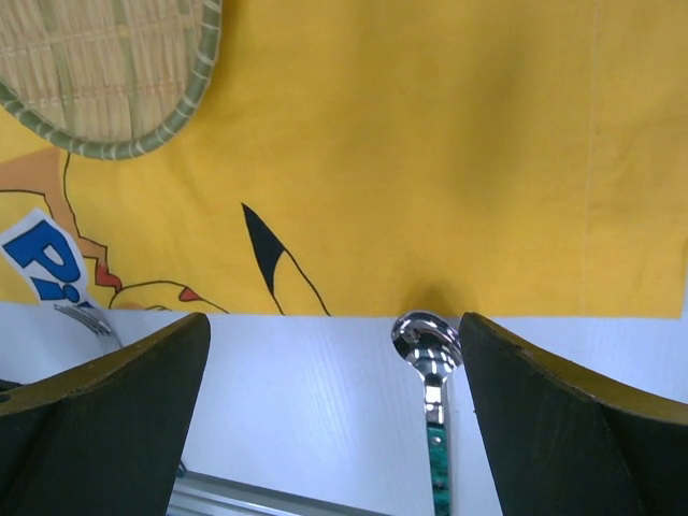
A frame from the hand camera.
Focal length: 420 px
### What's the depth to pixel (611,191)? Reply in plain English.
0.180 m.

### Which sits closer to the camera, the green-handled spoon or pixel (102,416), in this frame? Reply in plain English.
The nearer one is pixel (102,416).

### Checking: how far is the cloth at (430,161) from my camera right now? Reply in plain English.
The depth is 0.199 m.

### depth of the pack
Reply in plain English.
I can't spot any pack.

